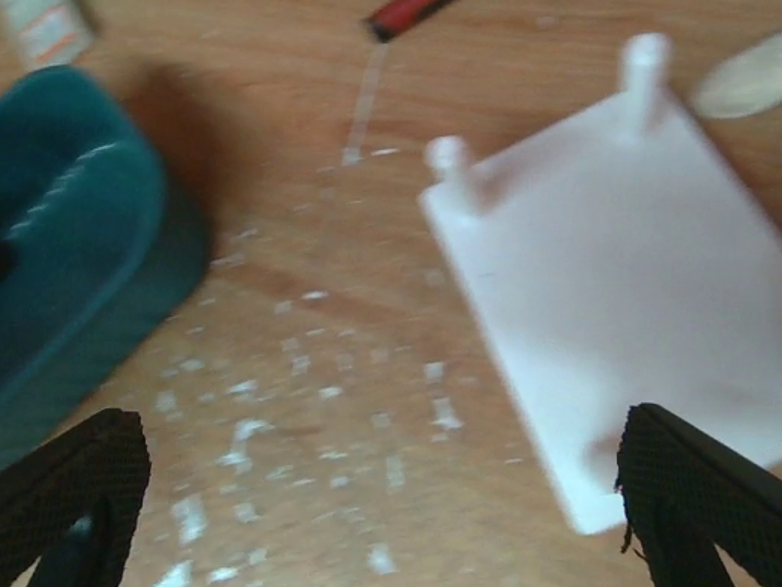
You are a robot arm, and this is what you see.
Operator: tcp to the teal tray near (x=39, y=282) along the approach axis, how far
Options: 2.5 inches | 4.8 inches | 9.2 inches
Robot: 9.2 inches
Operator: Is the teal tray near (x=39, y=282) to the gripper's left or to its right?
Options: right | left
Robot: left
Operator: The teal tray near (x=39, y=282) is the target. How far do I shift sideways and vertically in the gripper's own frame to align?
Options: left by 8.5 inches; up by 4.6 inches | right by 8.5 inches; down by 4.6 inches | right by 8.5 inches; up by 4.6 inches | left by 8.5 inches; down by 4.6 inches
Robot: left by 8.5 inches; down by 4.6 inches
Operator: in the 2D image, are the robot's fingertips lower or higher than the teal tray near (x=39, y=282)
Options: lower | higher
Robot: lower
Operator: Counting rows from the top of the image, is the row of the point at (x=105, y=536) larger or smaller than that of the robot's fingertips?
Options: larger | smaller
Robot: larger
